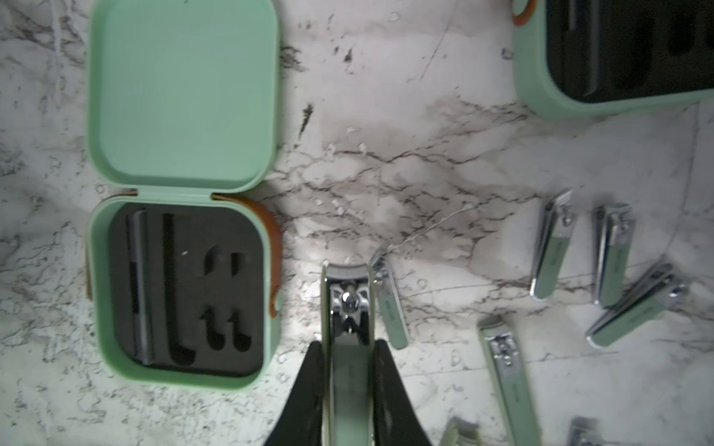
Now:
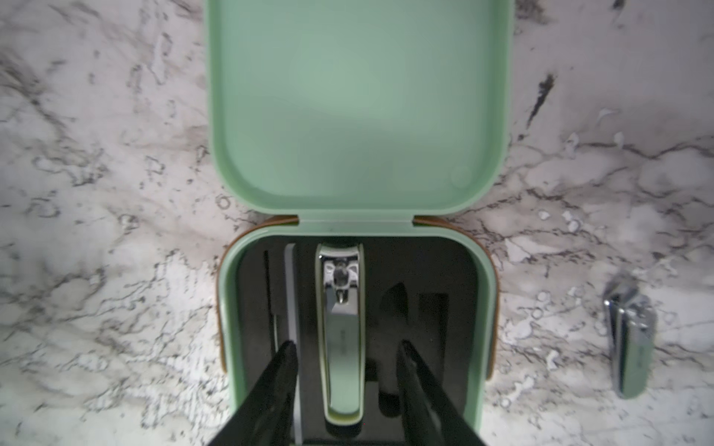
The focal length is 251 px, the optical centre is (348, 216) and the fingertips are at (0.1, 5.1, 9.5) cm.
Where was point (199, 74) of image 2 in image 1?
[82, 101]
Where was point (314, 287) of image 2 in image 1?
[157, 244]
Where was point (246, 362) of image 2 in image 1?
[114, 299]
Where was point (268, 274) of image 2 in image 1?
[128, 234]
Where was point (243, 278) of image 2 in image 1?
[111, 236]
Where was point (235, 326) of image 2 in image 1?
[104, 270]
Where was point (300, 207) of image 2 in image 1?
[145, 184]
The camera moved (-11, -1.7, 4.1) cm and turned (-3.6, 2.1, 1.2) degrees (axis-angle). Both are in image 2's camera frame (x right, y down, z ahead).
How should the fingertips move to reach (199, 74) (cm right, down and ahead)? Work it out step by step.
Same point in image 1: (82, 101)
Lens distortion: small
Corrected for the turn = (82, 101) rotated by (3.6, -2.1, -1.2) degrees = (50, 82)
Shift in x = 50 − 199 = -149 px
Pixels from centre = 50 − 348 = -298 px
Depth = (focal length × move right − pixels from centre × move ahead) / shift = (251 × (-11) − (-298) × 4.1) / (-149) = (-2761 − (-1221.8)) / (-149) = -1539.2 / (-149) = 10.3 cm
Right of the camera ≈ -6.2 cm
Down from the camera ≈ -5.5 cm
Offset = (right, down, depth) − fingertips = (-6.2, -5.5, 10.3) − (0.1, 5.1, 9.5) = (-6.3, -10.6, 0.8) cm
Between the fingers? no
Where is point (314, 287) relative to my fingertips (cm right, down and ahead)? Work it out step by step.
Same point in image 1: (157, 244)
Lens distortion: small
Corrected for the turn = (157, 244) rotated by (3.6, -2.1, -1.2) degrees = (144, 233)
Shift in x = 144 − 314 = -170 px
Pixels from centre = 144 − 348 = -204 px
Depth = (focal length × move right − pixels from centre × move ahead) / shift = (251 × (-11) − (-204) × 4.1) / (-170) = (-2761 − (-836.4)) / (-170) = -1924.6 / (-170) = 11.3 cm
Right of the camera ≈ -1.5 cm
Down from the camera ≈ 3.0 cm
Offset = (right, down, depth) − fingertips = (-1.5, 3.0, 11.3) − (0.1, 5.1, 9.5) = (-1.6, -2.1, 1.8) cm
Between the fingers? no
